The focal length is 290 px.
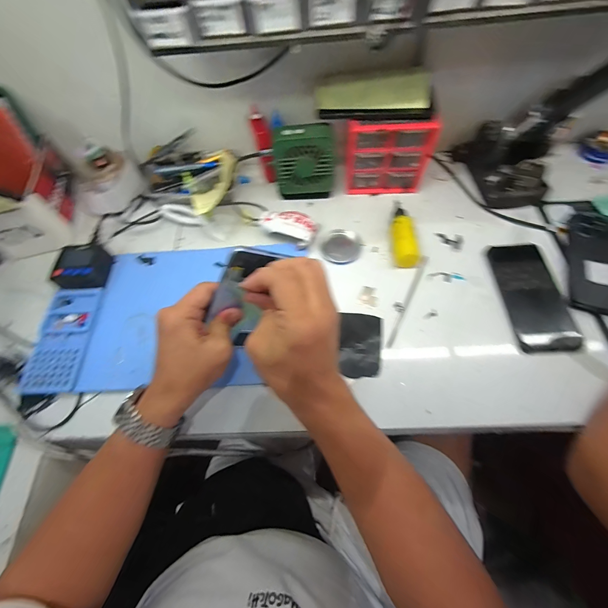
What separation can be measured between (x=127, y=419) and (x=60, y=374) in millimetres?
177

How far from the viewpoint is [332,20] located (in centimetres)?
30.4

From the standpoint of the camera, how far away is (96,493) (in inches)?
11.04

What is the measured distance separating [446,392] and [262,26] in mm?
456

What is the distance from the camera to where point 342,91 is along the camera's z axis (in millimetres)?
436

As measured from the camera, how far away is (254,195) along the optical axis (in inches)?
20.54

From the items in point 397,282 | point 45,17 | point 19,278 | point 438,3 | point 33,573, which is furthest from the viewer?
point 45,17

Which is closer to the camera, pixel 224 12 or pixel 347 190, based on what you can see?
pixel 224 12

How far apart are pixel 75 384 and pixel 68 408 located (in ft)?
0.102

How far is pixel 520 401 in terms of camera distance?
35.2 centimetres

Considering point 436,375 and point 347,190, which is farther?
point 347,190

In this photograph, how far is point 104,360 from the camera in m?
0.402

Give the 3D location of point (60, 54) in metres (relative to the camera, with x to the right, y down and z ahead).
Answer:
(-0.717, -0.734, 0.863)

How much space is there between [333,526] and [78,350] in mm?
439

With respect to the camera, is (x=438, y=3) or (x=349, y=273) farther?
(x=349, y=273)

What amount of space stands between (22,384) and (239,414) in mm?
290

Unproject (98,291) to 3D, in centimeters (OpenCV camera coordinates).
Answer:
(-30.9, -1.8, 44.1)

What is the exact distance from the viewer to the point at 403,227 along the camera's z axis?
1.468 feet

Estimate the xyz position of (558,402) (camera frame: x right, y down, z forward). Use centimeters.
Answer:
(30.2, 11.7, 34.8)

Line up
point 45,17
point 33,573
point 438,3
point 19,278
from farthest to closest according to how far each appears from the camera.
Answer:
point 45,17
point 19,278
point 438,3
point 33,573

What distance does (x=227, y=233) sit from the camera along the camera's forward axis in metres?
0.504

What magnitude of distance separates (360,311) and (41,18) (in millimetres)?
1150

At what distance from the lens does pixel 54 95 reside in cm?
92.3
